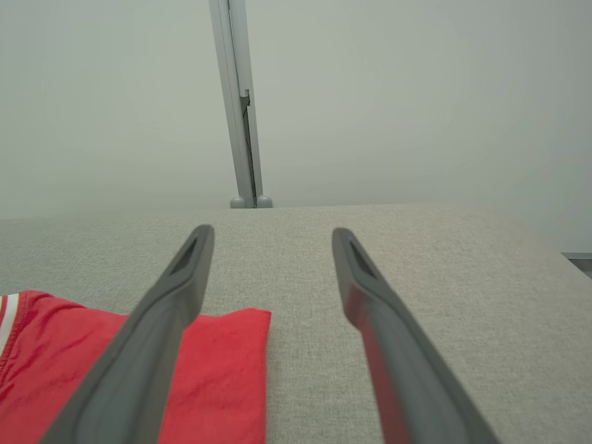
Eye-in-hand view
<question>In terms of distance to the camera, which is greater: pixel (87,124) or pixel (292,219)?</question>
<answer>pixel (87,124)</answer>
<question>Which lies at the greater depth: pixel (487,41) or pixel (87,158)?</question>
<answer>pixel (87,158)</answer>
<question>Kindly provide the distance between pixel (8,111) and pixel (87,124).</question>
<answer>roughly 21.0 centimetres</answer>
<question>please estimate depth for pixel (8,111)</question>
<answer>roughly 66.9 centimetres</answer>
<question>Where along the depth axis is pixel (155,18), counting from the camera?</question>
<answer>roughly 57.0 centimetres</answer>
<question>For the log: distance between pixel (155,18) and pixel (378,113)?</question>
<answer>roughly 49.7 centimetres</answer>
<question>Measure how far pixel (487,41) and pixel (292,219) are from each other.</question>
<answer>roughly 51.9 centimetres</answer>
